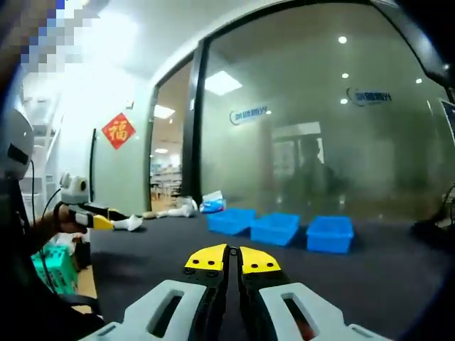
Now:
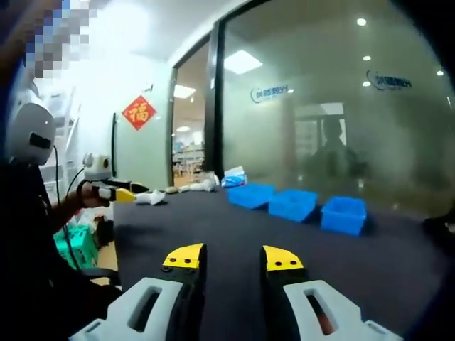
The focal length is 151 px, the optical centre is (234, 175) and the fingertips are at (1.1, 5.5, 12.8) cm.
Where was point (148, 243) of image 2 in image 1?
[125, 272]
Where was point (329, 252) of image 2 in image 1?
[319, 273]
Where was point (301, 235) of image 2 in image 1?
[287, 258]
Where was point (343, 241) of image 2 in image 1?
[331, 260]
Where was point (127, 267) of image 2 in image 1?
[105, 298]
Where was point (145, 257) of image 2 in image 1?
[122, 288]
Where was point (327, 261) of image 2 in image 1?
[319, 282]
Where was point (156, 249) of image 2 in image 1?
[134, 278]
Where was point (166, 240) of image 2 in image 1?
[145, 269]
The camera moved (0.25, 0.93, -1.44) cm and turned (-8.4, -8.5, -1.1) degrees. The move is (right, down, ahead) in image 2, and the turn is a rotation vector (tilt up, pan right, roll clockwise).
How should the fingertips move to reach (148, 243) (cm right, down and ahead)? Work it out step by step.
Match in image 1: (125, 272)
Lens distortion: too large to triangulate
Estimated depth ≈ 26.0 cm
Right of the camera ≈ -18.4 cm
Down from the camera ≈ 14.6 cm
From the fingertips = (right, down, depth) − fingertips = (-18.4, 14.6, 26.0) − (1.1, 5.5, 12.8) = (-19.5, 9.1, 13.2) cm
Between the fingers? no
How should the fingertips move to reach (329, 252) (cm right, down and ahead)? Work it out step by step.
Match in image 1: (319, 273)
Lens distortion: too large to triangulate
Estimated depth ≈ 21.9 cm
Right of the camera ≈ 18.2 cm
Down from the camera ≈ 14.9 cm
From the fingertips = (right, down, depth) − fingertips = (18.2, 14.9, 21.9) − (1.1, 5.5, 12.8) = (17.1, 9.4, 9.1) cm
Between the fingers? no
